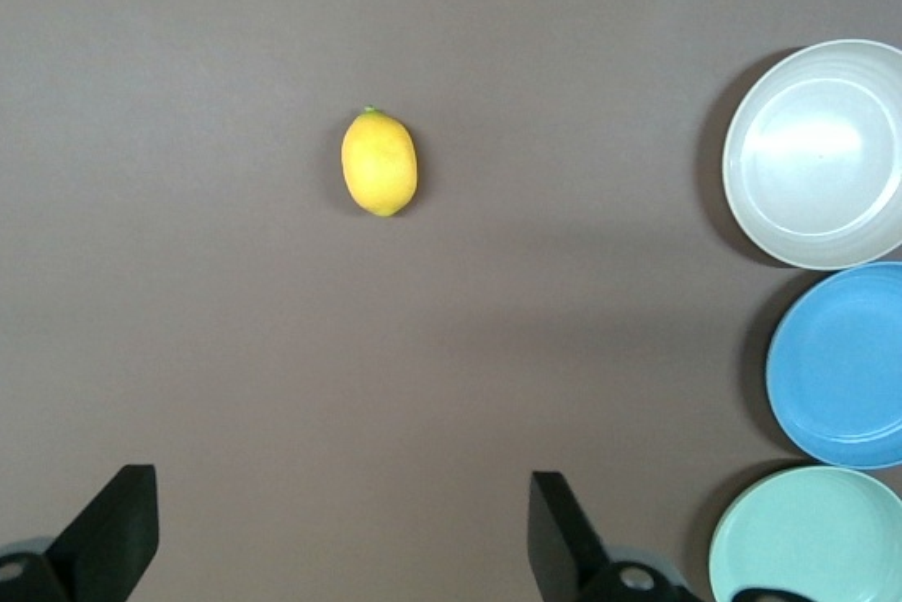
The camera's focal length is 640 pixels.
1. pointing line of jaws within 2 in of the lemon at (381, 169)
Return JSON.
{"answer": false}
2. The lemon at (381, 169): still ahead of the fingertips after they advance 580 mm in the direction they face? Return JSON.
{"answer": false}
